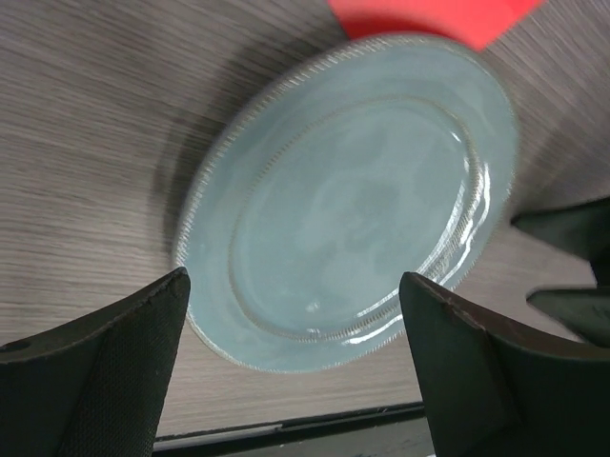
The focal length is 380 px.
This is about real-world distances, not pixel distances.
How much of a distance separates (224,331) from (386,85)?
0.172m

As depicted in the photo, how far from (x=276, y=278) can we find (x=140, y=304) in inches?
5.13

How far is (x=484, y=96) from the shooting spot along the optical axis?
8.69 inches

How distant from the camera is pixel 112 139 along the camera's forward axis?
14.8 centimetres

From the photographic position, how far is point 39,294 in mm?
171

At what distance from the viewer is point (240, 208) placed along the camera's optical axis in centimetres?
19.2

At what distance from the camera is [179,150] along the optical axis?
6.40 inches

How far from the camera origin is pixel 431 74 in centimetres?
19.5

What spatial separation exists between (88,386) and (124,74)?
112 millimetres

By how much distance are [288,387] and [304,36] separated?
259 mm

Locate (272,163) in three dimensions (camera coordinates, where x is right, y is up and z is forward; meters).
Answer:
(-0.017, 0.033, 0.185)

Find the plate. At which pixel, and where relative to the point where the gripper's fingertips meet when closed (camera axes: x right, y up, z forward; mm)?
(353, 200), offset (31, 36, 73)

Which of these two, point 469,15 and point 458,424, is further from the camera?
point 469,15

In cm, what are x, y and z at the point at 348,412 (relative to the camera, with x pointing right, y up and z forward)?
(4.4, -18.8, 38.4)

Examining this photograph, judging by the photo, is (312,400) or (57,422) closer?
(57,422)

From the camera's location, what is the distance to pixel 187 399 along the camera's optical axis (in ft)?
0.850

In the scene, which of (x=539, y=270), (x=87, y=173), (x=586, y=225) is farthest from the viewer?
(x=539, y=270)

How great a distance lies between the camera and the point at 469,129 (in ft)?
0.758
